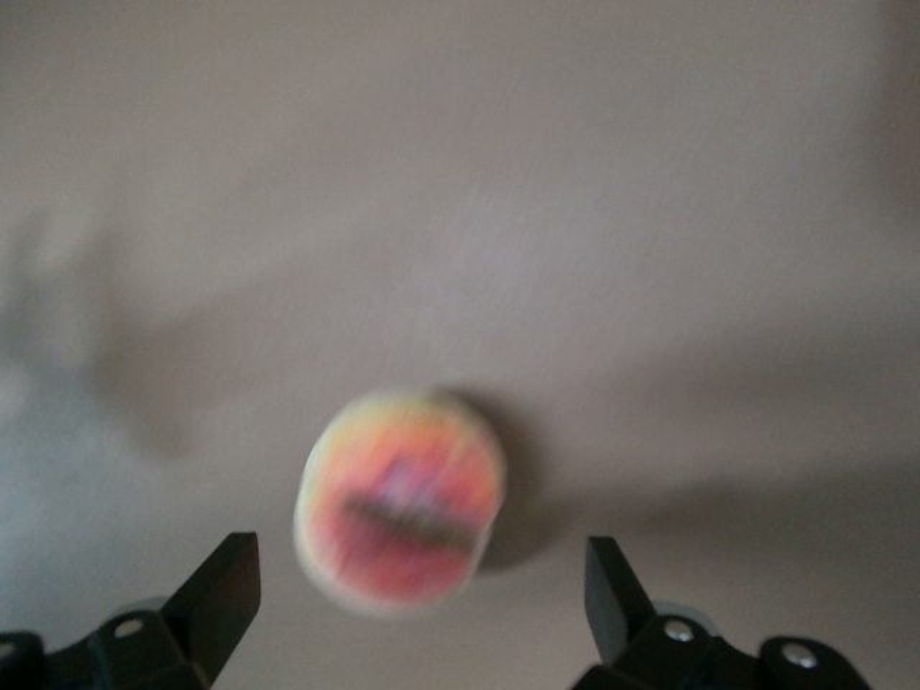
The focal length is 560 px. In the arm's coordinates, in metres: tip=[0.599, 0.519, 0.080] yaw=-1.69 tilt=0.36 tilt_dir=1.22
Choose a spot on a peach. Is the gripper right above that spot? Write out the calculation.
Peach: pixel (400, 500)
Spot straight below the gripper: (488, 491)
Offset right in the image ≈ -0.027 m
Offset up in the image ≈ 0.001 m
Image right, in the arm's axes = (cos(yaw), sin(yaw)) = (cos(-1.69), sin(-1.69)) = (-0.119, -0.993)
Image up, in the arm's axes = (-sin(yaw), cos(yaw)) = (0.993, -0.119)
Move = offset right × image right + offset up × image up = -0.027 × (-0.119, -0.993) + 0.001 × (0.993, -0.119) = (0.004, 0.027) m
Goal = tip + move = (0.599, 0.519) + (0.004, 0.027) = (0.603, 0.546) m
Length of the move = √(0.004² + 0.027²) = 0.027 m
Lined up (within 0.02 m)? 0.027 ≥ 0.02, so no
